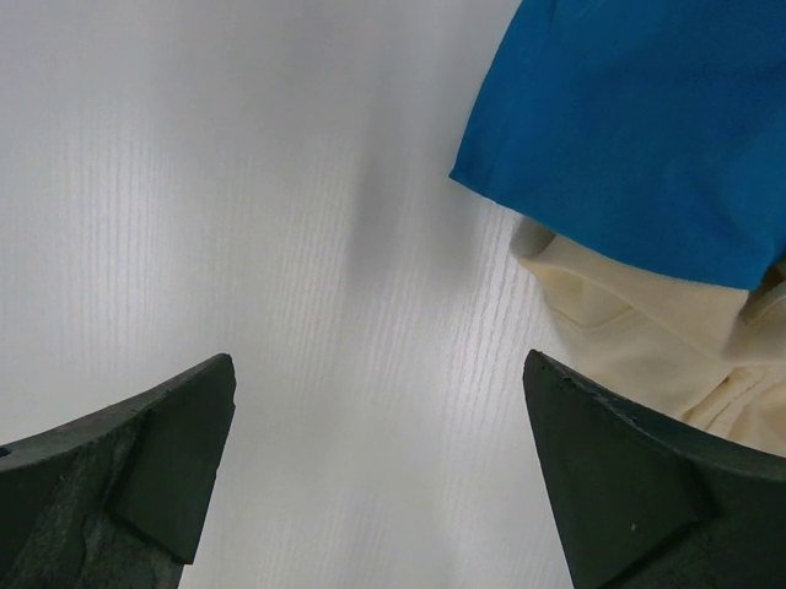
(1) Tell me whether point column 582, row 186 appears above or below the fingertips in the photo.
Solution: above
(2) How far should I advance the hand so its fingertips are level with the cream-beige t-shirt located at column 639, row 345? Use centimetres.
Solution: ~2.0 cm
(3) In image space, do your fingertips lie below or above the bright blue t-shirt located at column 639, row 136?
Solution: below
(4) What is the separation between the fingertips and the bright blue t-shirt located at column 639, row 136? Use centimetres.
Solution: ~11.7 cm
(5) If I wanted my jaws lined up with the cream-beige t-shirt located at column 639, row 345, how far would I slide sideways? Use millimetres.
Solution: right by 95 mm
